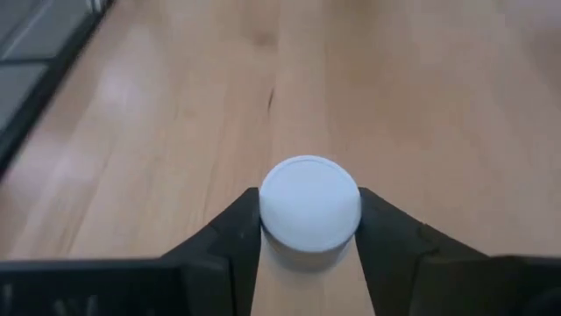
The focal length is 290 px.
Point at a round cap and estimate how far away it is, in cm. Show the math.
Location: (308, 192)
Endpoints: (310, 155), (310, 251)
Span in the image = 251 - 155 = 96 px
Actual span: about 3.3 cm
Distance = focal length * actual span / span in the image = 290 * 3.3 / 96 = 10.0 cm
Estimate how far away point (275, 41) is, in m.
0.30
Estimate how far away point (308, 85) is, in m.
0.26
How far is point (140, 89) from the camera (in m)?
0.28
